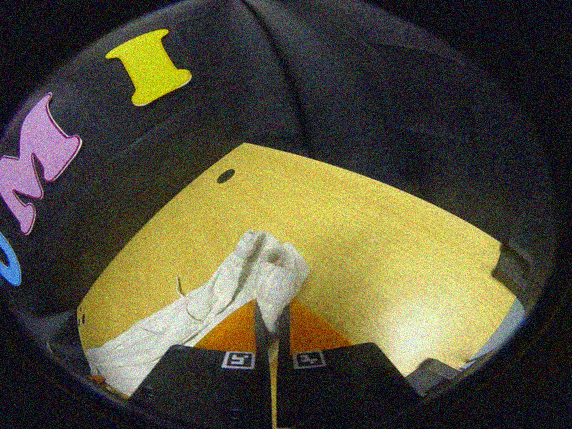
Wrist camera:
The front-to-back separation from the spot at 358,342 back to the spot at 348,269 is 2 inches.
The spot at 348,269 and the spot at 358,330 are 3 inches apart.
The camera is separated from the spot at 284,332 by 3 inches.
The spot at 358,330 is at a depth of 5 inches.
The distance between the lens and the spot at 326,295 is 7 inches.
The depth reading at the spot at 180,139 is 16 inches.
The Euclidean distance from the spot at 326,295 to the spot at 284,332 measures 4 inches.
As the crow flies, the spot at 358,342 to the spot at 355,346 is 4 inches.
